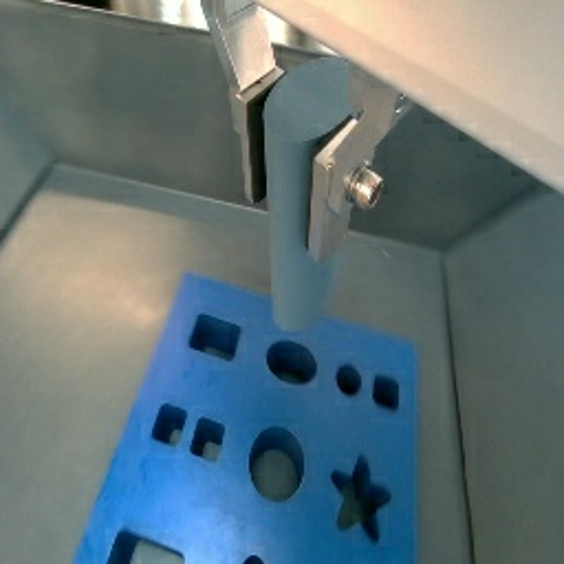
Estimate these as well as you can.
**Question:** Report the point-to-point distance between the spot at pixel [320, 536] and the spot at pixel [205, 397].
(1) 0.187 m
(2) 0.295 m
(3) 0.467 m
(4) 0.119 m
**Answer:** (4)

**Question:** Estimate the camera's range to the spot at pixel [521, 300].
(1) 0.086 m
(2) 0.169 m
(3) 0.044 m
(4) 0.331 m
**Answer:** (4)

**Question:** Please compute the straight-line distance between the spot at pixel [122, 355] and the spot at pixel [146, 514].
(1) 0.080 m
(2) 0.255 m
(3) 0.143 m
**Answer:** (3)

**Question:** More than 0.1 m between the camera and the spot at pixel [122, 355]?
(1) No
(2) Yes
**Answer:** (2)

**Question:** Looking at this photo, what's the depth of the spot at pixel [320, 536]?
(1) 0.113 m
(2) 0.245 m
(3) 0.052 m
(4) 0.024 m
**Answer:** (2)

**Question:** For this image, determine the depth of the spot at pixel [205, 397].
(1) 0.183 m
(2) 0.702 m
(3) 0.448 m
(4) 0.286 m
**Answer:** (4)

**Question:** How distant is the spot at pixel [100, 496] from the spot at pixel [62, 507]?
(1) 0.069 m
(2) 0.032 m
(3) 0.047 m
**Answer:** (1)

